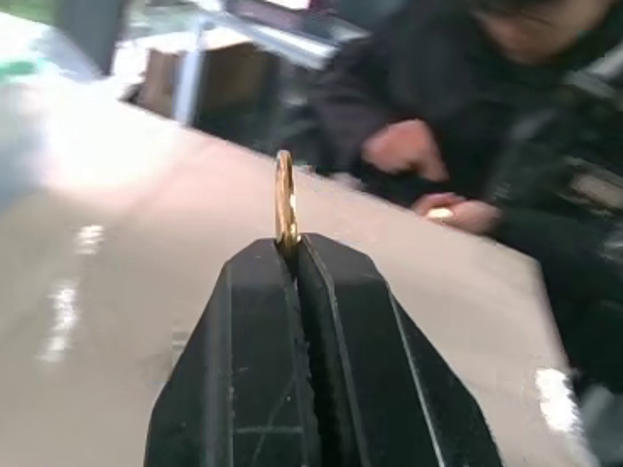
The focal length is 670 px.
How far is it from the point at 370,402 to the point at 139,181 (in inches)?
23.15

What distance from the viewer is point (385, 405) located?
2.53 inches

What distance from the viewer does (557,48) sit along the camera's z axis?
88.7 centimetres

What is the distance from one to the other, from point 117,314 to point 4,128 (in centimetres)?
15.7

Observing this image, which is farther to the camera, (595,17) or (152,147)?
(595,17)

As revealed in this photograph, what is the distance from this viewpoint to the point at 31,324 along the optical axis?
405mm

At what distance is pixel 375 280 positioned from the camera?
0.263 feet

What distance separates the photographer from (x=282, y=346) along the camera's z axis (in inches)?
2.69

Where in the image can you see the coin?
(287, 204)

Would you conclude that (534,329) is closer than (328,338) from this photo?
No

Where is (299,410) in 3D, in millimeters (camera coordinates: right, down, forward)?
(-1, 16, 62)

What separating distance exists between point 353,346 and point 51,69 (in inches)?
19.09

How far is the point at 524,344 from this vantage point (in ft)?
1.959

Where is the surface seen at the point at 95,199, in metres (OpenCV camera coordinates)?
(-0.188, -0.030, 0.567)

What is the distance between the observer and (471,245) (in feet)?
2.468

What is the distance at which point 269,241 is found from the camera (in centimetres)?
9.5

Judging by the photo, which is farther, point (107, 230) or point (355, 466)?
point (107, 230)

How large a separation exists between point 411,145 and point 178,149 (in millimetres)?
406
